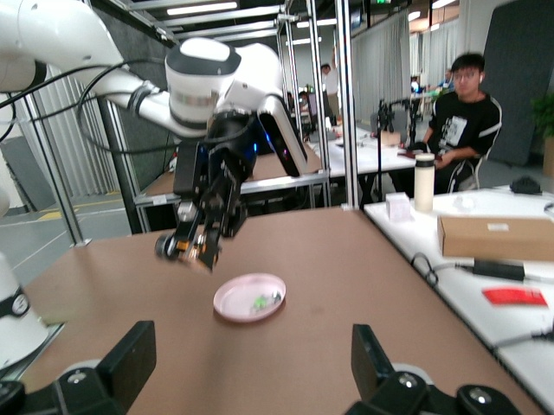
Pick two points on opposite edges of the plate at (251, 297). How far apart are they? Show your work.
True size ~ 18.2 cm
Opposite edges: (214, 297), (284, 297)
Apparent size = 284 - 214 = 70 px
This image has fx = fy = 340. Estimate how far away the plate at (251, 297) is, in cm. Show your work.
Depth = focal length * true size / apparent size = 340 * 18.2 / 70 = 88.4 cm
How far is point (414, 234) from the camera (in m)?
1.119
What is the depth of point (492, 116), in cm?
243.1
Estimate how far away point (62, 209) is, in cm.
130.5
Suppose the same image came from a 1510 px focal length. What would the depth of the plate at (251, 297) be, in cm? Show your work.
Depth = focal length * true size / apparent size = 1510 * 18.2 / 70 = 392.6 cm
